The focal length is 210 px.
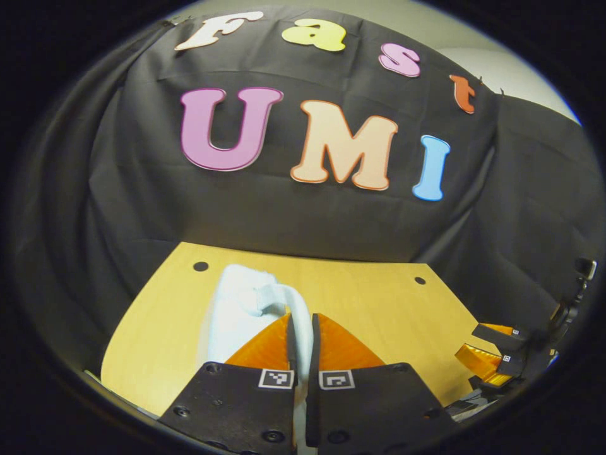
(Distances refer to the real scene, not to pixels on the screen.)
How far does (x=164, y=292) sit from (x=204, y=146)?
0.52m

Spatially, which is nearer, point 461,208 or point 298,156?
point 298,156

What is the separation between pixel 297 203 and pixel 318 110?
1.175 feet

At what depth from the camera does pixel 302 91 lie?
19.59 inches

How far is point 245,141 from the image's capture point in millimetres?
541

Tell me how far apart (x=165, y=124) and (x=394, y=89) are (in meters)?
0.82

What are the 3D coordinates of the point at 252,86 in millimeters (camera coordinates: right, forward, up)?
(-158, 467, 493)

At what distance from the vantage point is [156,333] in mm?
324

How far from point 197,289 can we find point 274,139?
22.07 inches

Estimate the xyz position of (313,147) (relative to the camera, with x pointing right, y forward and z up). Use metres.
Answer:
(0.031, 0.588, 0.284)

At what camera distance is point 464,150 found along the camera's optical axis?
0.63m

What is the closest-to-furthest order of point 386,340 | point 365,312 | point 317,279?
point 386,340
point 365,312
point 317,279

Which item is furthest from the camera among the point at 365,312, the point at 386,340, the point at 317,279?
the point at 317,279

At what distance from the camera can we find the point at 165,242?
69.9cm

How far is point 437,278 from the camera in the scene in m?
0.75

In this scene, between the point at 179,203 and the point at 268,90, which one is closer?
the point at 268,90

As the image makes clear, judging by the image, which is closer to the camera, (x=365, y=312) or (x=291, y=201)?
(x=365, y=312)

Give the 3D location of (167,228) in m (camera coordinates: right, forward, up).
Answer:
(-0.543, 0.680, -0.002)

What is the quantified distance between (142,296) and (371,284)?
76.0 centimetres

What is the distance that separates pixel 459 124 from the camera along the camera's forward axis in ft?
1.91

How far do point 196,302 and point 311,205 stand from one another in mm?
504

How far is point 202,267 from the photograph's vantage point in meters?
0.61

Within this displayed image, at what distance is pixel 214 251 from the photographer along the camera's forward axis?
2.332ft
